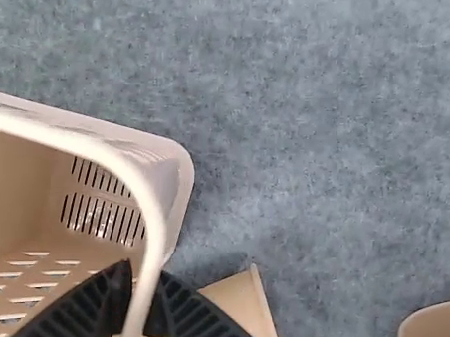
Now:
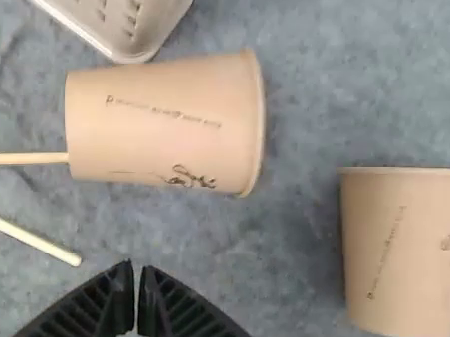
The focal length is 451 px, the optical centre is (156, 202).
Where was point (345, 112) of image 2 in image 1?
[397, 247]
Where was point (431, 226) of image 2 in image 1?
out of view
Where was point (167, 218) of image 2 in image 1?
out of view
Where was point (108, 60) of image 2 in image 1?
hidden
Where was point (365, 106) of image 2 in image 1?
[420, 232]
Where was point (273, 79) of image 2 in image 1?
[301, 236]
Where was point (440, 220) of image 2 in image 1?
out of view
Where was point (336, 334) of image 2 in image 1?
out of view
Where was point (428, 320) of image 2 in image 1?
out of view
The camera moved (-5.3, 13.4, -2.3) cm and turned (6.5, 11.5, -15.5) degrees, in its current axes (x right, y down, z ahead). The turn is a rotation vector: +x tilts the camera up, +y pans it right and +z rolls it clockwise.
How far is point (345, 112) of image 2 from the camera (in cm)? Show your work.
Same point in image 1: (397, 247)
Lens distortion: small
With the camera's turn undone = (397, 247) rotated by (-6.5, -11.5, 15.5) degrees = (270, 342)
Shift in y = 342 - 112 = 230 px
Pixels from centre = 342 - 202 = 140 px
Depth = (focal length · move down - pixels from centre · move ahead) / shift = (451 · 13.4 - 140 · (-2.3)) / 230 = (6043.4 - (-322)) / 230 = 6365.4 / 230 = 27.7 cm
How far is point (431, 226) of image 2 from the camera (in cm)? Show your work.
Same point in image 1: out of view, so can't triangulate
Depth ≈ 21.4 cm
